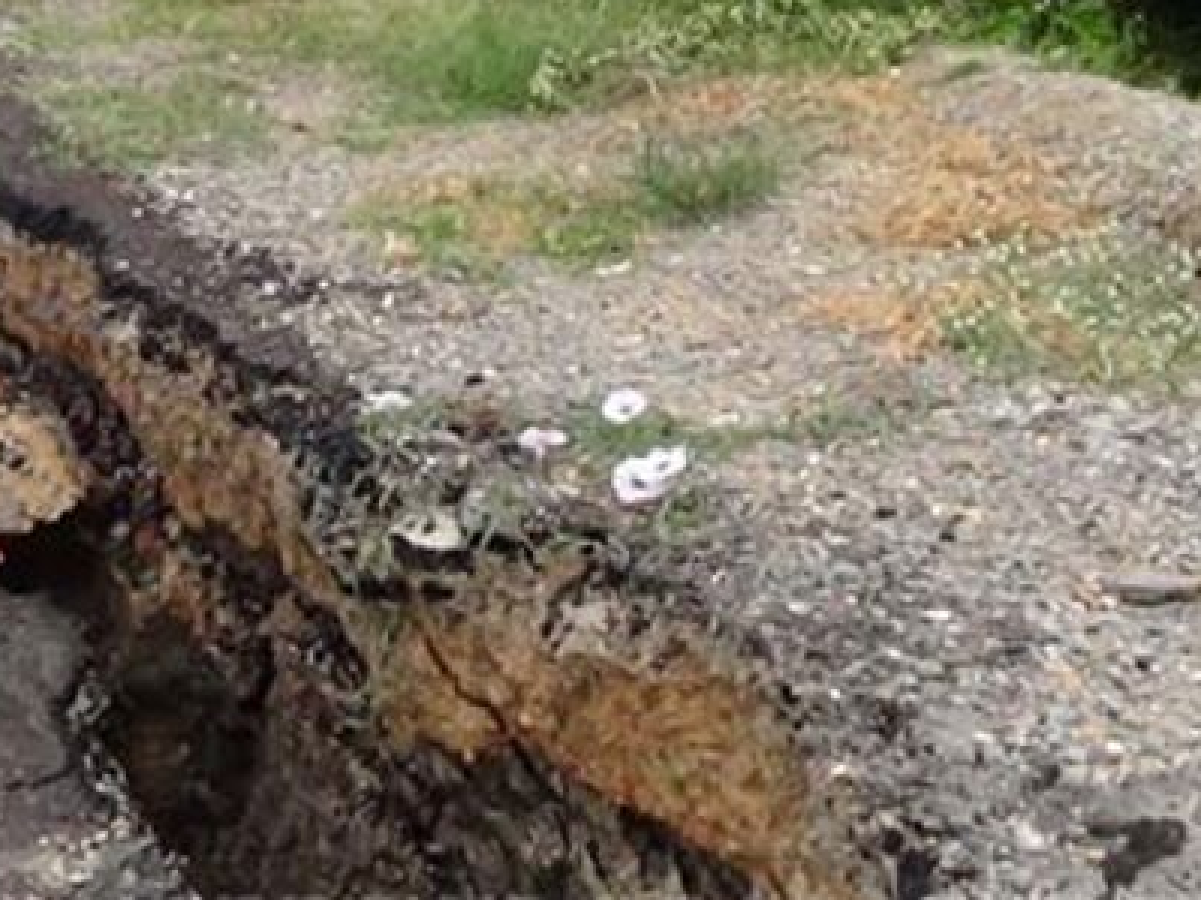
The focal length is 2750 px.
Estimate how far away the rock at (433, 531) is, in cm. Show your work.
Opposite edges: (389, 531), (465, 531)
Real size ~ 11.3 cm
Size in pixels = 465 - 389 = 76 px
Distance = focal length * real size / size in pixels = 2750 * 11.3 / 76 = 408.9 cm
